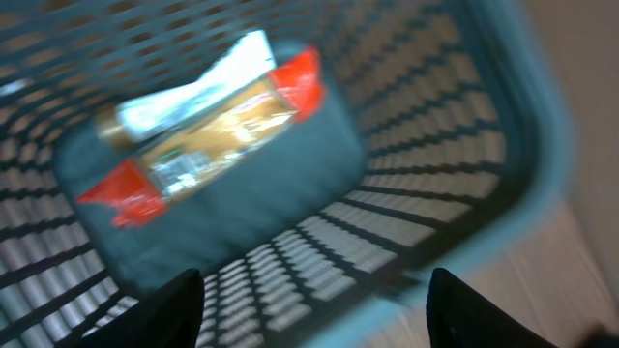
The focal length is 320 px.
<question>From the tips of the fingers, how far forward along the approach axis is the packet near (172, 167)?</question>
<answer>I'd say 0.25 m.</answer>
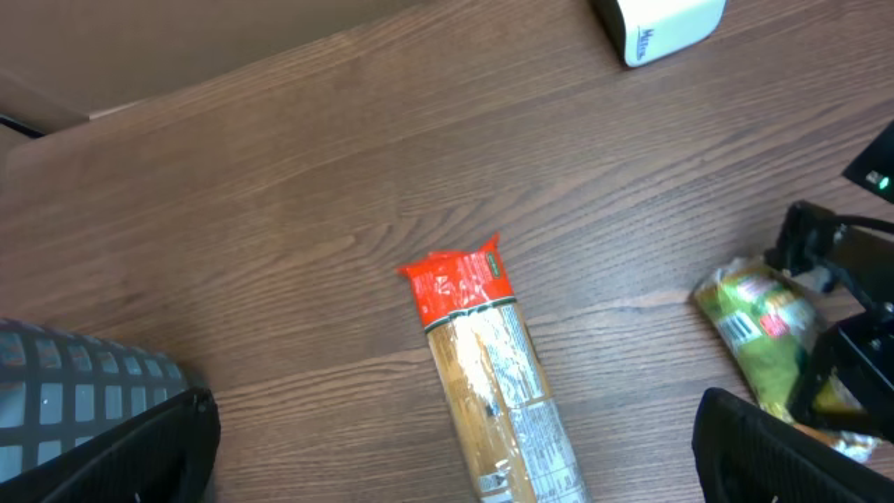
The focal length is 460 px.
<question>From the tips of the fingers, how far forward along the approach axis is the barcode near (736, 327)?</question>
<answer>I'd say 0.20 m.</answer>
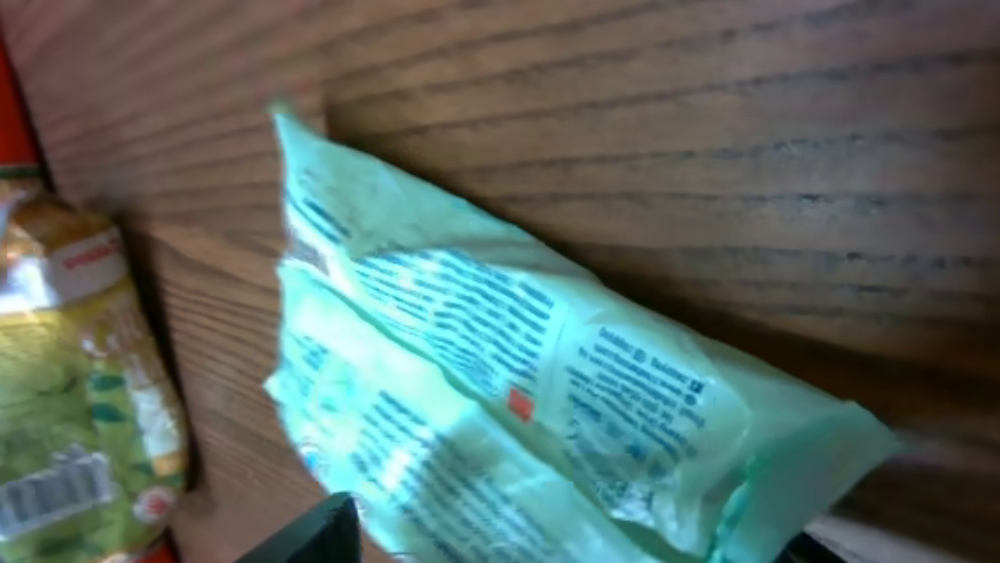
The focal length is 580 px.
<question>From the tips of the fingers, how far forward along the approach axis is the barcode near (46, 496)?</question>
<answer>I'd say 0.09 m.</answer>
